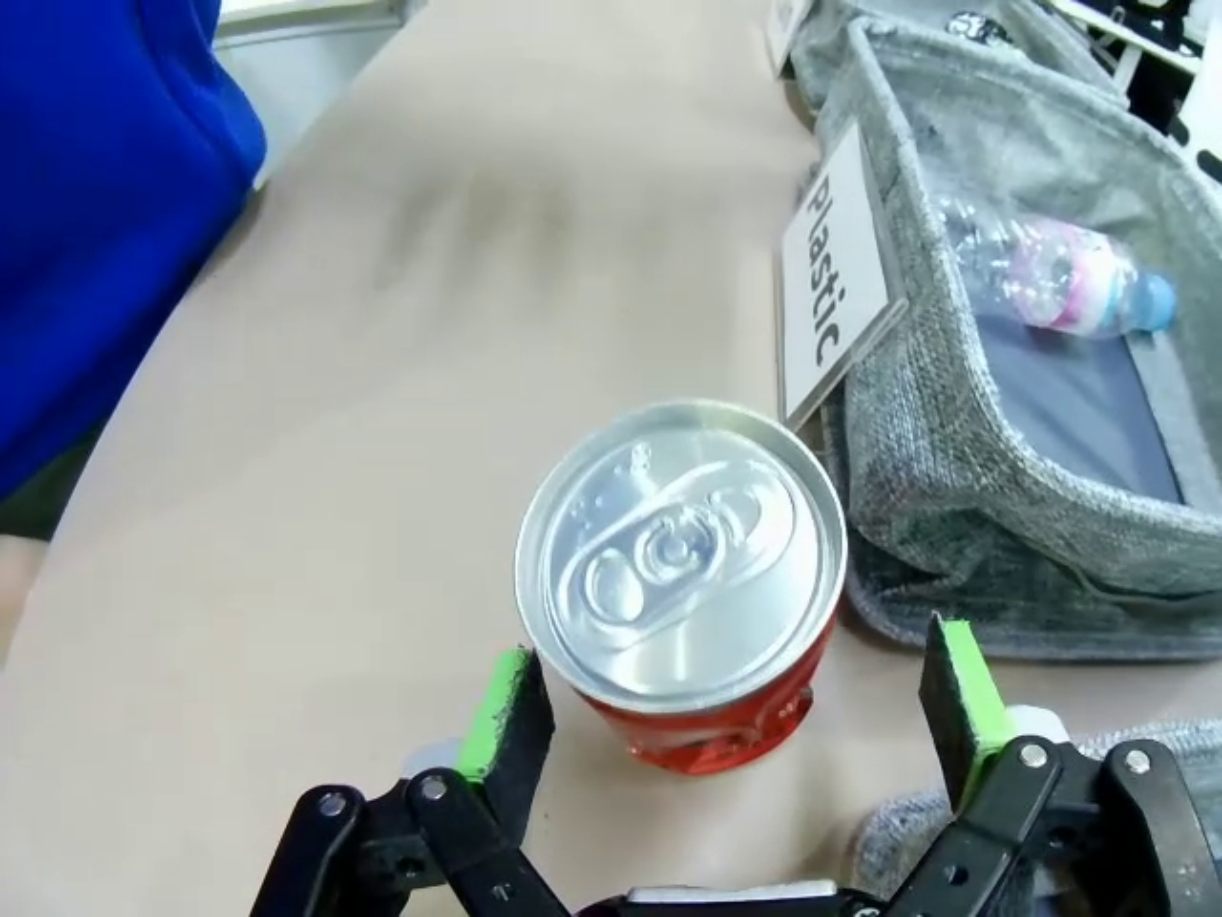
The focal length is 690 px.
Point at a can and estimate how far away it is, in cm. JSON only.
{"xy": [680, 553], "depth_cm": 10.3}
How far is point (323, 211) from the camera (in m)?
0.34
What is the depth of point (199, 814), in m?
0.17
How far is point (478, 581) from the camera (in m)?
0.23
